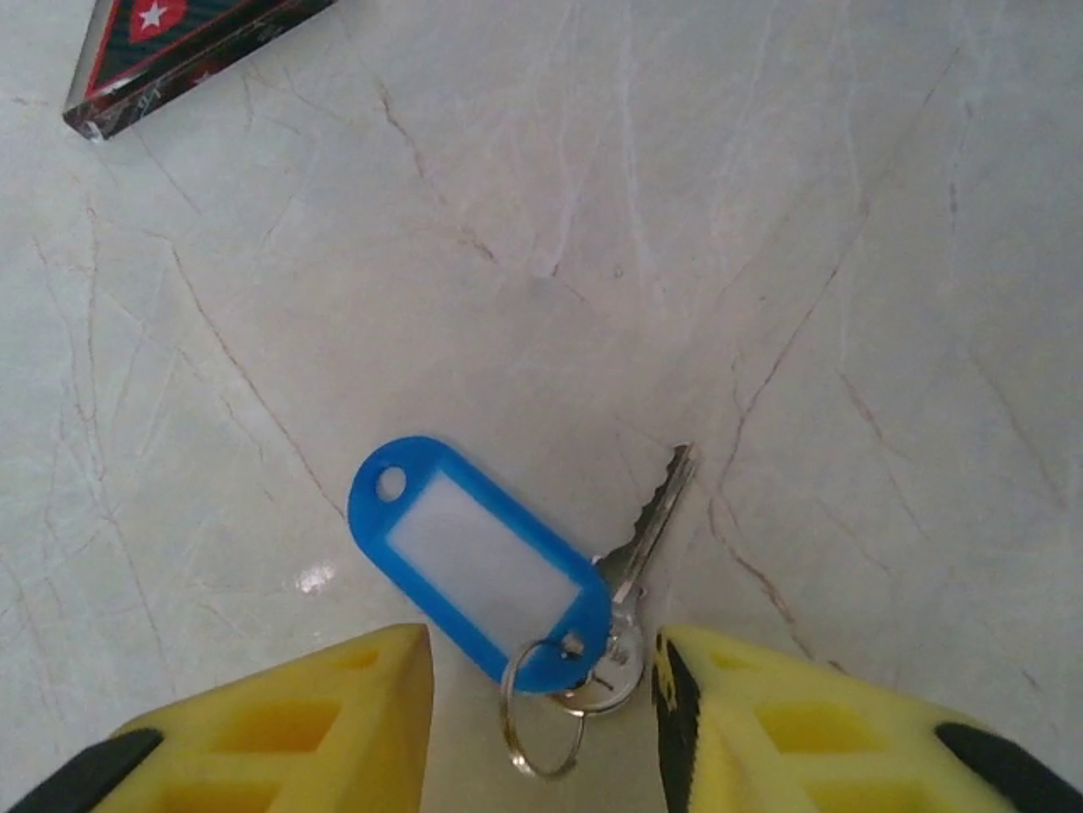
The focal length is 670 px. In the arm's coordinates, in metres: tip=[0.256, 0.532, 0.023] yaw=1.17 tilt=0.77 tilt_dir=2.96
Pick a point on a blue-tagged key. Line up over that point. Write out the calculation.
Blue-tagged key: at (476, 559)
Going straight down, the gripper lands at: (549, 658)
Error right in the image ≈ -0.011 m
Error up in the image ≈ 0.014 m
Image right, in the arm's axes = (cos(yaw), sin(yaw)) = (cos(1.17), sin(1.17)) = (0.390, 0.921)
Image up, in the arm's axes = (-sin(yaw), cos(yaw)) = (-0.921, 0.390)
Move = error right × image right + error up × image up = -0.011 × (0.390, 0.921) + 0.014 × (-0.921, 0.390) = (-0.017, -0.005) m
Target = tip + move = (0.256, 0.532) + (-0.017, -0.005) = (0.239, 0.527) m
Length of the move = √((-0.017)² + (-0.005)²) = 0.018 m
Lined up to begin with (within 0.02 m)? 0.018 < 0.02, so yes
